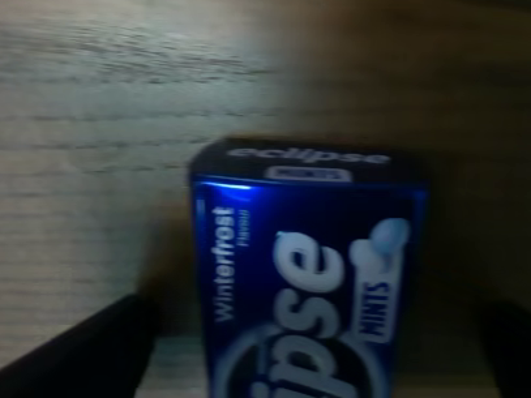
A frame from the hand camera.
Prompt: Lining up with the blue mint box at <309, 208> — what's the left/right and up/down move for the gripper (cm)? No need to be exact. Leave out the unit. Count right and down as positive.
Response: +0, -4

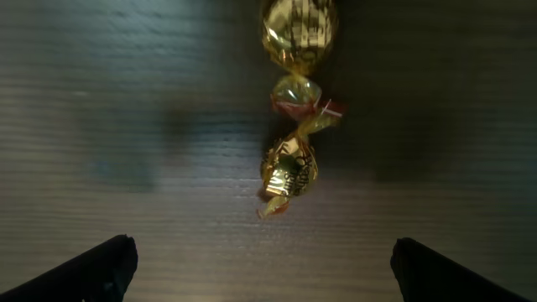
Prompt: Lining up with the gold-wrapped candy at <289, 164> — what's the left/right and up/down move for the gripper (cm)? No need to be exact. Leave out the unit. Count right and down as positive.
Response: +1, -2

